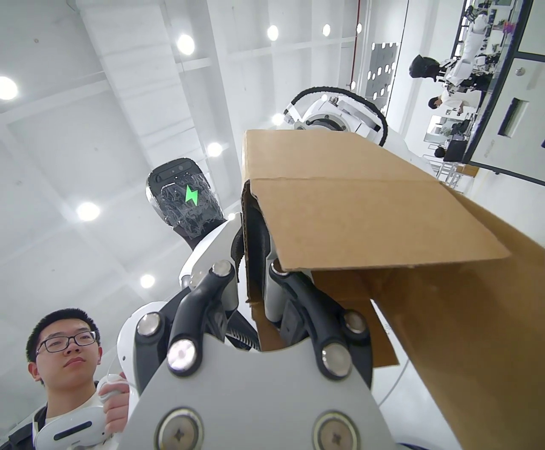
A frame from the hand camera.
Which sits in front relative to the camera, pixel (407,87) or pixel (273,200)? Tell me briefly. I'd say pixel (273,200).
Which sits in front relative to the camera, pixel (101,170) or pixel (314,171)? Tell me briefly. I'd say pixel (314,171).
Which sits in front relative to the camera, pixel (171,240) or pixel (173,70)? Tell me briefly. I'd say pixel (173,70).
